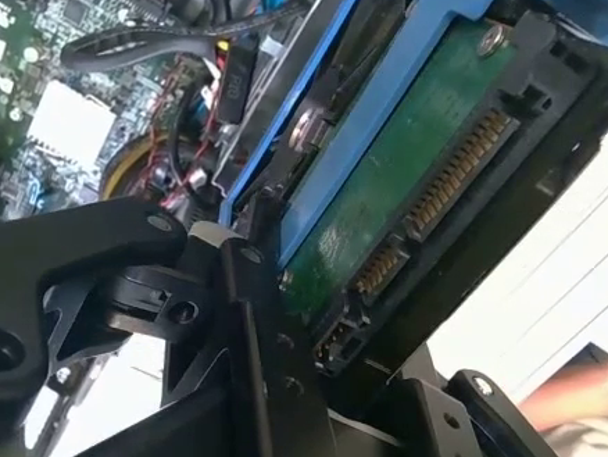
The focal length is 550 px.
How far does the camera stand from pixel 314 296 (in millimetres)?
115

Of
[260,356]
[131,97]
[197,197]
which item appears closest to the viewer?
[260,356]

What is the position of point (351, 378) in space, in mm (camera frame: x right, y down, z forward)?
(10, 30, 109)

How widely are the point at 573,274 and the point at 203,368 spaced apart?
1.353ft

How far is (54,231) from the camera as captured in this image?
3.53 inches

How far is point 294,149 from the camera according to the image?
169 mm

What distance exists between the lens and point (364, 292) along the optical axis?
106mm

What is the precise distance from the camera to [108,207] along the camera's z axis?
103 mm

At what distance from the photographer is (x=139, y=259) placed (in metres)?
0.10

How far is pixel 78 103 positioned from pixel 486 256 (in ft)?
1.04

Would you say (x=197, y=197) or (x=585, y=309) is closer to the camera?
(x=197, y=197)

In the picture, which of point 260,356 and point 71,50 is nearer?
point 260,356

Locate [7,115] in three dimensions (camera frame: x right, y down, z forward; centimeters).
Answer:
(-19.3, -7.3, 35.4)

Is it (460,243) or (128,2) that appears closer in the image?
(460,243)

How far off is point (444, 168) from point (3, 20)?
33.0 centimetres

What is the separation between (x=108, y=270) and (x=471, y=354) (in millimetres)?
434

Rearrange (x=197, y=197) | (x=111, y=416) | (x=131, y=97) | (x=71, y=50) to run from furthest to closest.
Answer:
(x=131, y=97) → (x=197, y=197) → (x=111, y=416) → (x=71, y=50)

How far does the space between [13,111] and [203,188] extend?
0.14 metres

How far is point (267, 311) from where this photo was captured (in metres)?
0.10

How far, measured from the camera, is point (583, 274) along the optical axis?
0.44 m

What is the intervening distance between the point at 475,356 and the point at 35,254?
451 mm

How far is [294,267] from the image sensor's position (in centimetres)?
12.9

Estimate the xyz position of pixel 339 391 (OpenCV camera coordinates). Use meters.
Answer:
(0.007, 0.033, 0.111)
